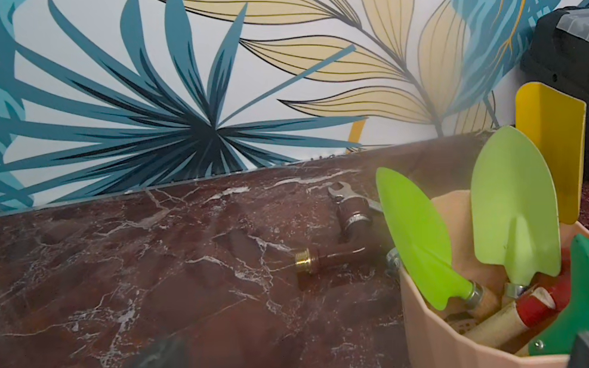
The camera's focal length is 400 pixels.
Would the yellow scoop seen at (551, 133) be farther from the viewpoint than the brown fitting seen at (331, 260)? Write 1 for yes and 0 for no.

0

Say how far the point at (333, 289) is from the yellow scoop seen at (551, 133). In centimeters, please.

24.5 cm

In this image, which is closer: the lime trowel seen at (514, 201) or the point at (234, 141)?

the lime trowel seen at (514, 201)

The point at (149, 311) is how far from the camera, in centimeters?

42.2 cm

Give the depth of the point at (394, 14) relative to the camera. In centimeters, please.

53.5 cm

